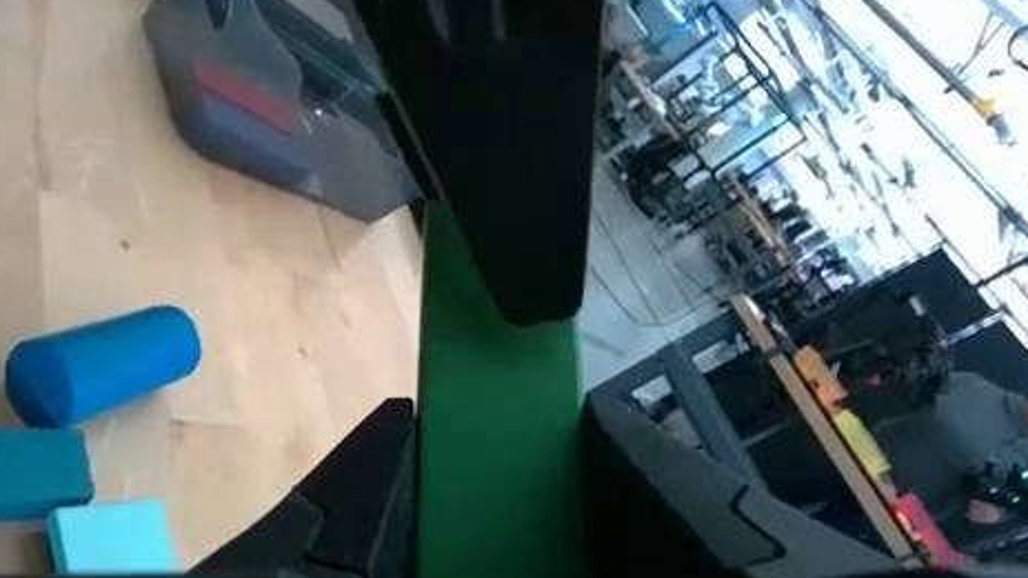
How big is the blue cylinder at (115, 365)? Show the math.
Real size ~ 6.6 cm
Endpoints: (7, 394), (198, 343)
Apparent size = sqrt((198 - 7)**2 + (394 - 343)**2) = 198 px
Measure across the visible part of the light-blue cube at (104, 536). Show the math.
Real size ~ 3.6 cm
Endpoints: (50, 538), (170, 535)
Apparent size = sqrt((170 - 50)**2 + (538 - 535)**2) = 120 px
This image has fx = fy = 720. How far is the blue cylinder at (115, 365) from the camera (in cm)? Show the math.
Depth = focal length * real size / apparent size = 720 * 6.6 / 198 = 24.0 cm
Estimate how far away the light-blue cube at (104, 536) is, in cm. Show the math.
Depth = focal length * real size / apparent size = 720 * 3.6 / 120 = 21.6 cm
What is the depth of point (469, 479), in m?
0.095
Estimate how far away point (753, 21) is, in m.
4.294
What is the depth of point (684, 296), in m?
4.200
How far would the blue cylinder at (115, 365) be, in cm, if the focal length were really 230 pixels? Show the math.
Depth = focal length * real size / apparent size = 230 * 6.6 / 198 = 7.7 cm
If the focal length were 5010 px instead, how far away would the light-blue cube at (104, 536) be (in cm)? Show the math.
Depth = focal length * real size / apparent size = 5010 * 3.6 / 120 = 150.3 cm
